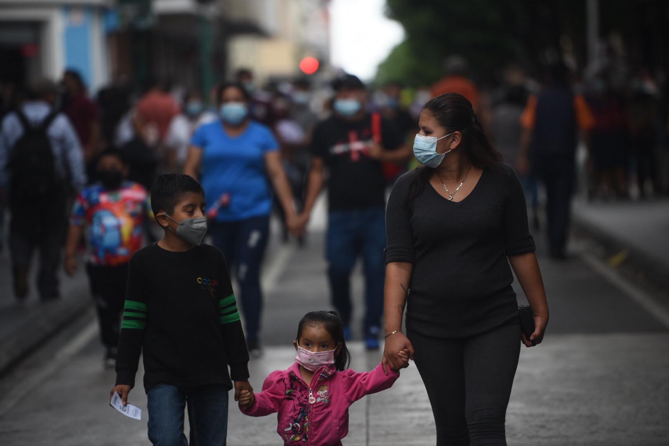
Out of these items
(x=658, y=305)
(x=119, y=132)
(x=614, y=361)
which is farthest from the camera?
(x=119, y=132)

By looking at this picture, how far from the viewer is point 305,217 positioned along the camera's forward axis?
1653 cm

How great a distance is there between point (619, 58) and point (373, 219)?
27.3 metres

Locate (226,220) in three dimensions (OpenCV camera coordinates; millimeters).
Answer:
(-761, -16, 15844)

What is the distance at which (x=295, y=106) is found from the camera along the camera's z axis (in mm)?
36031

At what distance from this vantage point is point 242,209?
15828 mm

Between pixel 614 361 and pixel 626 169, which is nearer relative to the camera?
pixel 614 361

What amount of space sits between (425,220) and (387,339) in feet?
1.62

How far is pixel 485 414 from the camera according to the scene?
812 centimetres

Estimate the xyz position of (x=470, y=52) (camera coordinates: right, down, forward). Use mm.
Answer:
(4778, -5997, 78937)

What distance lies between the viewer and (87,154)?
25.7 m

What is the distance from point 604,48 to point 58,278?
2220cm

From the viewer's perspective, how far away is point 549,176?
963 inches

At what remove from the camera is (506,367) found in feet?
27.3

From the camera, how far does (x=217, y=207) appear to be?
1577 cm

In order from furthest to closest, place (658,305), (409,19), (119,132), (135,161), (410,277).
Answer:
1. (409,19)
2. (119,132)
3. (135,161)
4. (658,305)
5. (410,277)

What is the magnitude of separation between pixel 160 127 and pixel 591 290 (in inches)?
589

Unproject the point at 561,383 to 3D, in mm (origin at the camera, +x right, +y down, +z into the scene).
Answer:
(1395, 989, 13820)

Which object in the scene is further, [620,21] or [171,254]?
[620,21]

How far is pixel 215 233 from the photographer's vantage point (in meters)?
16.0

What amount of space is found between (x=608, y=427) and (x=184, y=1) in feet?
171

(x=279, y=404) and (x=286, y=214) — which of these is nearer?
(x=279, y=404)

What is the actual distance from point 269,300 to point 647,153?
15906 millimetres
